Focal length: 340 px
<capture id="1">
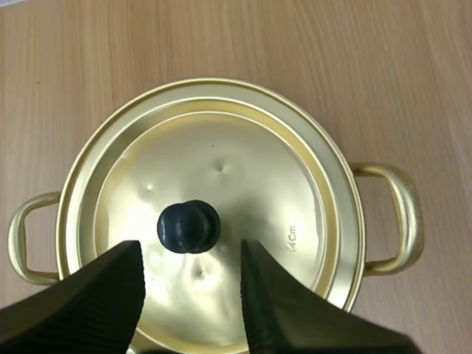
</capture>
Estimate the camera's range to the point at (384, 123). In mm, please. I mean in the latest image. 240 millimeters
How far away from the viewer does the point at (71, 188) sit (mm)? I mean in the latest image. 196 millimeters
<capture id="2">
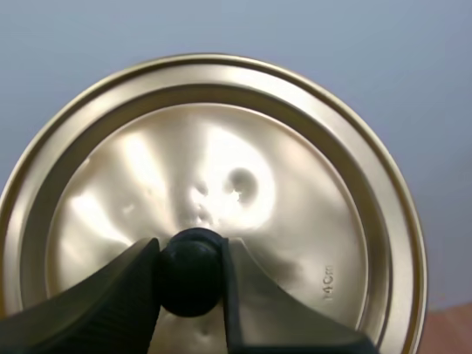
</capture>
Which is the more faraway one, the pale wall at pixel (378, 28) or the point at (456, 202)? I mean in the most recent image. the point at (456, 202)
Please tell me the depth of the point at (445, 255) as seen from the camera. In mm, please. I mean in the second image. 580 millimeters
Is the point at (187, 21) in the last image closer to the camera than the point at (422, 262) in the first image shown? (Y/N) N
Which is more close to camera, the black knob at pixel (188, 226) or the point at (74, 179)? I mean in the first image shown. the black knob at pixel (188, 226)
